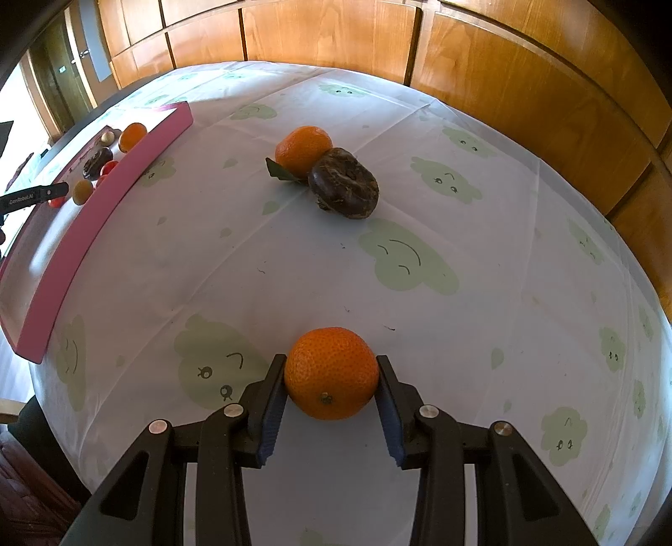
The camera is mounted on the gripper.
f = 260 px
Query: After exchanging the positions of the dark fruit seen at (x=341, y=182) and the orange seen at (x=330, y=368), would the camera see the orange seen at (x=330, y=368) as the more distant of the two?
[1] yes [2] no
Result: [1] yes
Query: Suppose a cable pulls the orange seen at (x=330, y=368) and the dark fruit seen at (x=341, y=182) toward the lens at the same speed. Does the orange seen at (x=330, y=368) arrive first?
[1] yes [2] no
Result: [1] yes
